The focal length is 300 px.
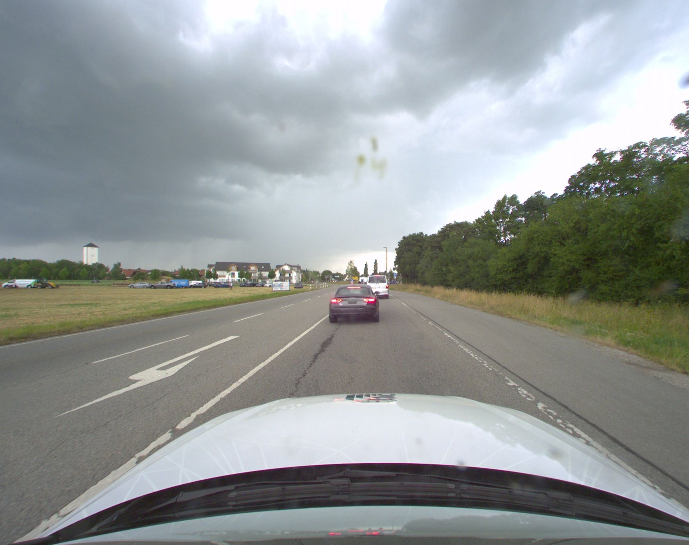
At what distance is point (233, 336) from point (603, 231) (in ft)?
52.7

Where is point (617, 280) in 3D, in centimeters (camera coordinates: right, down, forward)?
(1396, 42, 1451)

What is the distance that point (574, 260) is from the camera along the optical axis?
15712 mm

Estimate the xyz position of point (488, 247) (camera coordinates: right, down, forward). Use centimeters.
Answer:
(1367, -234, 2773)

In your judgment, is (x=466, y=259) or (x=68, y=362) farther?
(x=466, y=259)

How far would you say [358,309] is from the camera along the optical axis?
10189mm

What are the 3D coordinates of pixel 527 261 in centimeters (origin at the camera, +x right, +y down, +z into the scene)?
(1487, -90, 2354)

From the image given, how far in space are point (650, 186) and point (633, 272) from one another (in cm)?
407

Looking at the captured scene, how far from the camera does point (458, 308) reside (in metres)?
16.6

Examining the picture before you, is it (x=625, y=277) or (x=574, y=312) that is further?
(x=625, y=277)

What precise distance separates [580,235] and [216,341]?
20.2m

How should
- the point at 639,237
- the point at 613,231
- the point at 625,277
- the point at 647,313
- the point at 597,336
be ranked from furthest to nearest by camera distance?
the point at 625,277 → the point at 639,237 → the point at 613,231 → the point at 647,313 → the point at 597,336

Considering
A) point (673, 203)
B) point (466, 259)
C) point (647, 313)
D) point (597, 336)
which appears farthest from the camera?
point (466, 259)

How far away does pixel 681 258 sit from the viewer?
11.1m

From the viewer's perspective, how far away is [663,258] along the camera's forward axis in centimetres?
1255

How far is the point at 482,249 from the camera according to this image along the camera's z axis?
2891 centimetres

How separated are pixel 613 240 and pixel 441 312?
8.39 meters

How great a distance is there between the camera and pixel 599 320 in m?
10.6

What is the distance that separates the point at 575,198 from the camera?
61.1 ft

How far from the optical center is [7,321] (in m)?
18.2

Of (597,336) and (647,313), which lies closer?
(597,336)

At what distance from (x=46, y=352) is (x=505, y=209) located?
43.3 m

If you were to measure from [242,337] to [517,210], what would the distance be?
43.3 meters
